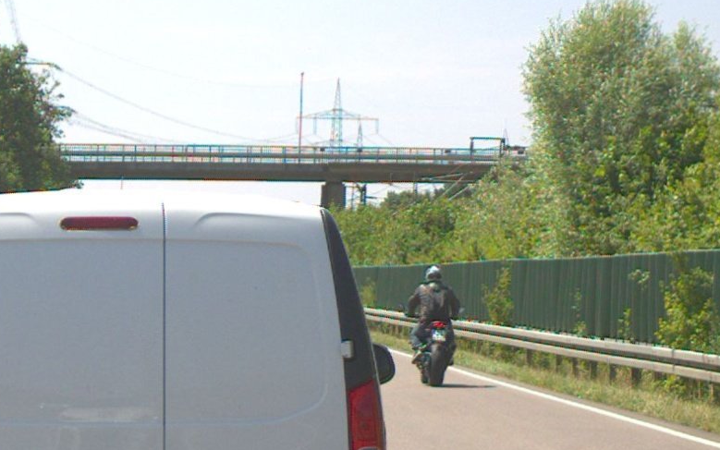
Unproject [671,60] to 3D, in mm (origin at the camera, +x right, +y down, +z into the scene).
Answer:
(6325, -3324, 65057)

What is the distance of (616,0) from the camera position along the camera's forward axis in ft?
222

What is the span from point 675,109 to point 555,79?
293 centimetres

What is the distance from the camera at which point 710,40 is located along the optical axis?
221ft

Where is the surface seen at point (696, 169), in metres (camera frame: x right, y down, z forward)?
(6.65, -1.08, 63.26)

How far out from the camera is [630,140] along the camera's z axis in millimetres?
64998

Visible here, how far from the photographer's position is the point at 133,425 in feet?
30.5

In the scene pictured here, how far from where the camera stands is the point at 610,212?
6325 centimetres

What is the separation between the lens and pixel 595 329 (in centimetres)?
5064

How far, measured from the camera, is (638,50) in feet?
218

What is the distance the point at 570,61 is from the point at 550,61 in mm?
426

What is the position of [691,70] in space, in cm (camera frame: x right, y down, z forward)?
(677, -313, 6533)

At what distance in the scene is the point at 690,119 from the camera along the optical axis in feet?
212

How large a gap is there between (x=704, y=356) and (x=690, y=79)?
88.9 feet

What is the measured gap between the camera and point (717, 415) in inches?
1359
